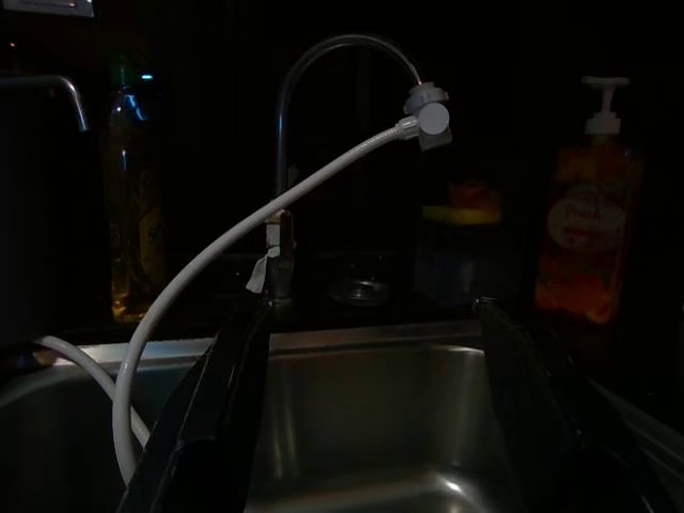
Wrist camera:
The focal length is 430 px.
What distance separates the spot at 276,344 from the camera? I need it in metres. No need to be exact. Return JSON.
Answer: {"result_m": 0.48}
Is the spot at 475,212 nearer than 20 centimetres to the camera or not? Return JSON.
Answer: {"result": false}
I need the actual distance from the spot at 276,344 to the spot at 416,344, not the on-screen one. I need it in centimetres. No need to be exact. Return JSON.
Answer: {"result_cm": 16}
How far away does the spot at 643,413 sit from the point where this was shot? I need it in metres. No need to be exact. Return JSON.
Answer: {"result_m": 0.35}
